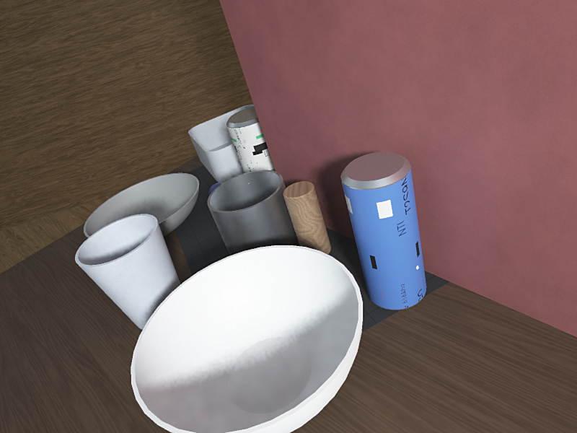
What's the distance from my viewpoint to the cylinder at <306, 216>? It's about 16.7 inches away.
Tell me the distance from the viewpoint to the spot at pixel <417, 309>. Close to 14.2 inches.
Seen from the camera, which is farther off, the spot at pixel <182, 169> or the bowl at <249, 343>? The spot at pixel <182, 169> is further.
